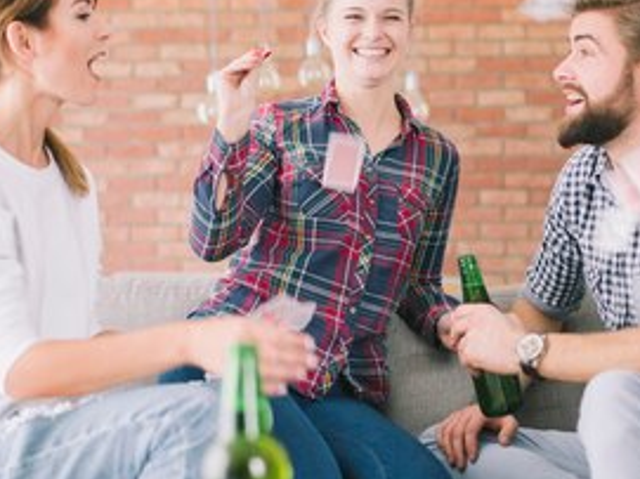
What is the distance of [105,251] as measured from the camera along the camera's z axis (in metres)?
6.53

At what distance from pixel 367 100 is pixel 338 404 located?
561 millimetres

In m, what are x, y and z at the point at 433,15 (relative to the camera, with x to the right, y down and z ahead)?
(0.59, -1.16, 6.42)

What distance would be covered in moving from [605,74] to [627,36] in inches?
3.0

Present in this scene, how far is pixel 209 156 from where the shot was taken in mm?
2071

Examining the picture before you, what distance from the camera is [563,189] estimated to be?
2198 mm

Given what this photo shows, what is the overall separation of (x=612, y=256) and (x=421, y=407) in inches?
19.3

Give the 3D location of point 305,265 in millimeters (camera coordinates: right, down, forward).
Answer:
(-24, 45, 2175)

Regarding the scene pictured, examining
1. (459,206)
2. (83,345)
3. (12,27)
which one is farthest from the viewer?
(459,206)

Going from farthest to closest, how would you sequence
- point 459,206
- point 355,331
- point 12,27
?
point 459,206 > point 355,331 > point 12,27

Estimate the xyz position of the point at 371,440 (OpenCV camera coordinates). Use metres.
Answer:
(0.08, 0.32, 2.03)

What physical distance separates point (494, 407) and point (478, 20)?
4.43 m

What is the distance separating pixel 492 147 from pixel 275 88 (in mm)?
1316

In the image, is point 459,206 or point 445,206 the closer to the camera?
point 445,206

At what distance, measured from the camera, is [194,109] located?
257 inches

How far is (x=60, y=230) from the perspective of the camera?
177 cm

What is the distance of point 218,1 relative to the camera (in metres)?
6.50

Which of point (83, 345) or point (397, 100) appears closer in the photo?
point (83, 345)

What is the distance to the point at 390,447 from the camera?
2.03m

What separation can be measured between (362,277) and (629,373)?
56 cm

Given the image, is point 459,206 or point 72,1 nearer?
point 72,1

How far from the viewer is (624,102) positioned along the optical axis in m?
2.11

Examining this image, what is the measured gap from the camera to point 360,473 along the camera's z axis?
79.4 inches
